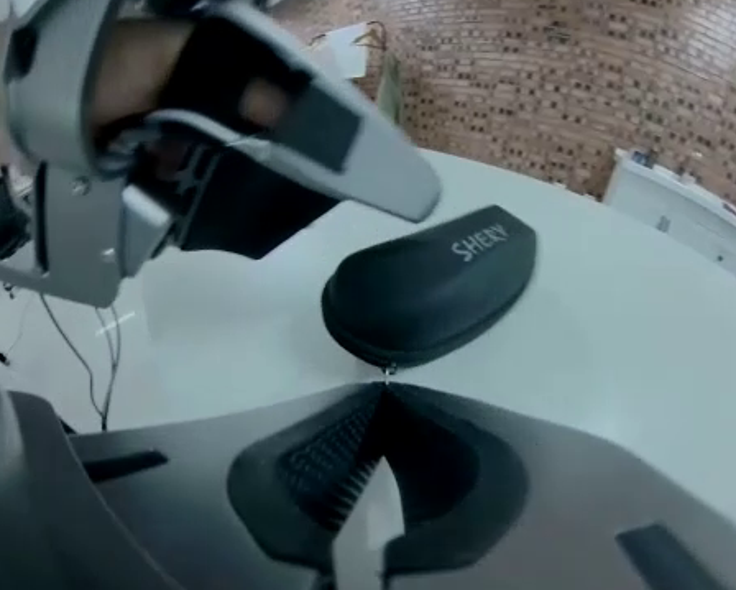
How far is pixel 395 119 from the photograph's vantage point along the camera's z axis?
5.711 ft

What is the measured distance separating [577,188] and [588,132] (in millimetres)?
408

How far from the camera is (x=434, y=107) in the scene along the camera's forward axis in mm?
1759

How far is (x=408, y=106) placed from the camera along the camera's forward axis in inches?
75.37

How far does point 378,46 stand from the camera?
1.407 meters

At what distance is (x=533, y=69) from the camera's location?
108.8 centimetres

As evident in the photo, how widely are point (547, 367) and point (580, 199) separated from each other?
386mm

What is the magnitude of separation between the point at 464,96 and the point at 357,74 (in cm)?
93.4

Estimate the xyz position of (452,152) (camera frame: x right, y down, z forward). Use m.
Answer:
(0.744, -1.253, 1.897)

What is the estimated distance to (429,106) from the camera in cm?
178.0

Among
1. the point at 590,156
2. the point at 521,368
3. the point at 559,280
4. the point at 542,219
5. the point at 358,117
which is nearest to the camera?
the point at 358,117

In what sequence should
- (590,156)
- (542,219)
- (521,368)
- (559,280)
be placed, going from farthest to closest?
(590,156) → (542,219) → (559,280) → (521,368)

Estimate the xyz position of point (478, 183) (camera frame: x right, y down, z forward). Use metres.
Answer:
(0.190, -0.189, 0.374)

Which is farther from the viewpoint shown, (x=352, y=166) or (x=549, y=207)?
(x=549, y=207)

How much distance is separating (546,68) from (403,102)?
4.259ft

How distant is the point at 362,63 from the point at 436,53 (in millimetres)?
633

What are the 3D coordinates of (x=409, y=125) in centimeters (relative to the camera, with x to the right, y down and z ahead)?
(39.0, -161.3, 202.8)

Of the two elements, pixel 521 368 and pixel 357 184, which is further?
pixel 521 368

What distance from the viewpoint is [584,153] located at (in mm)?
1187

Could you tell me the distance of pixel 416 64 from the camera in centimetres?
161.4

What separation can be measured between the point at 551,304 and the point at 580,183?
194.1cm

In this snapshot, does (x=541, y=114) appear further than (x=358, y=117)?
Yes

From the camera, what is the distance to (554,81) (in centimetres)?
104.3
